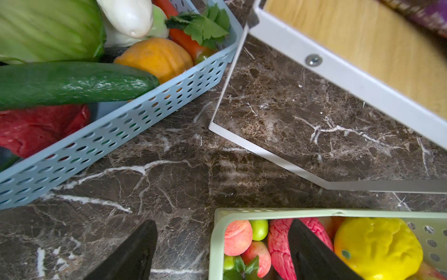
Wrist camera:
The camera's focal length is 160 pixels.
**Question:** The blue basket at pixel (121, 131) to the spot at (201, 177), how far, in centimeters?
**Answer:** 10.6 cm

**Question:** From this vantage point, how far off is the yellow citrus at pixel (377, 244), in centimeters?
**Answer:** 14.2 cm

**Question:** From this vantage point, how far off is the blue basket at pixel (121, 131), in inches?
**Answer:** 6.3 in

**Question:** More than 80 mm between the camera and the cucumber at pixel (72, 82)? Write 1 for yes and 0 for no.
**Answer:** 1

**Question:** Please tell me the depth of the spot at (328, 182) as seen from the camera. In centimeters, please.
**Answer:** 24.1 cm

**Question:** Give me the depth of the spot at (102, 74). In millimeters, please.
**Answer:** 120 mm

